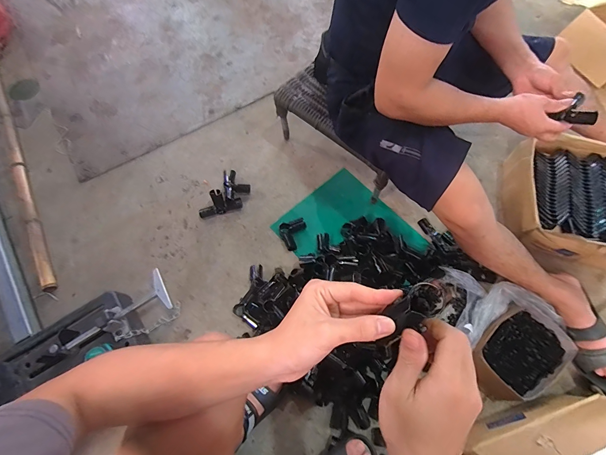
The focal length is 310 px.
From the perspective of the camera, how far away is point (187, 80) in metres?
1.168

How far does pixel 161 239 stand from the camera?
3.003 feet

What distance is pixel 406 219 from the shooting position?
937mm

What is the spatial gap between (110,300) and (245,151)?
1.934ft

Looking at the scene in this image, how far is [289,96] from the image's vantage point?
86.7 centimetres

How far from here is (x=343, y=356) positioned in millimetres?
717

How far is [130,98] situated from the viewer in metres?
1.119

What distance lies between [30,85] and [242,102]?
2.559ft

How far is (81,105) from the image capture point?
1.092 m

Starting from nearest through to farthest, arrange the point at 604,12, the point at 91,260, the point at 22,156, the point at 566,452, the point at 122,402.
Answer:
the point at 122,402, the point at 566,452, the point at 91,260, the point at 22,156, the point at 604,12

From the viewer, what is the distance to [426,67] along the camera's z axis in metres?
0.535

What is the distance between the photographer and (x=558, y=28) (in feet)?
4.162

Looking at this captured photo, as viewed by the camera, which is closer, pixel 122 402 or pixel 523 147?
pixel 122 402

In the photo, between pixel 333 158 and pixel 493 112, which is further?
pixel 333 158

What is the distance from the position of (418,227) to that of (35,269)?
3.556ft

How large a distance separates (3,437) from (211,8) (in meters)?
1.555

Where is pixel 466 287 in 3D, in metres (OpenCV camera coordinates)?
(0.433, 0.158, 0.812)

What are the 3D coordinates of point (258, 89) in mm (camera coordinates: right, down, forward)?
(-165, -511, 1140)

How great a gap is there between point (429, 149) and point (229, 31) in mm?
1080

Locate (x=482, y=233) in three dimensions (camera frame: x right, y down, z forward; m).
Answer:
(0.367, 0.011, 0.628)

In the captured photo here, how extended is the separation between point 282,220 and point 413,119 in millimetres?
454

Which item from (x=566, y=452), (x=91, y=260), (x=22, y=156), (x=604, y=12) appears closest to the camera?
(x=566, y=452)
